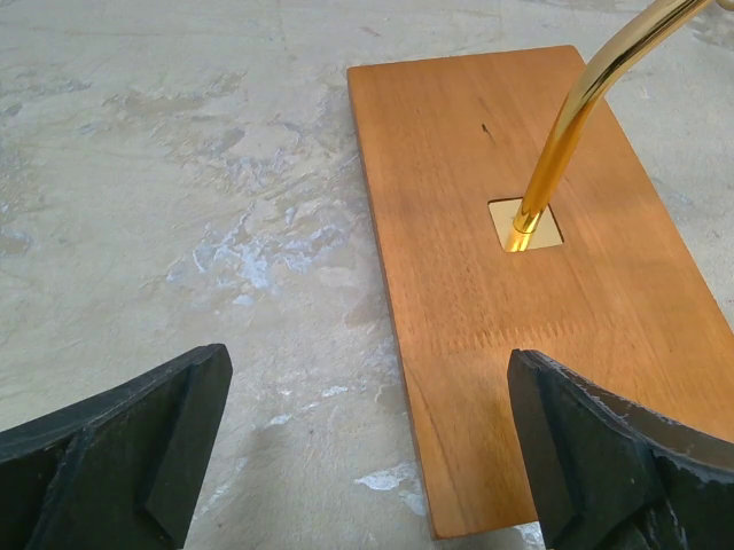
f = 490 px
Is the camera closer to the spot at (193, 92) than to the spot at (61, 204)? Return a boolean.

False

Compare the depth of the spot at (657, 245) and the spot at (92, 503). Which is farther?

The spot at (657, 245)

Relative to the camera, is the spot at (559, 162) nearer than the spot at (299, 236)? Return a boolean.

True

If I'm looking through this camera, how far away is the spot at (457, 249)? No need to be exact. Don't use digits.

Nineteen centimetres

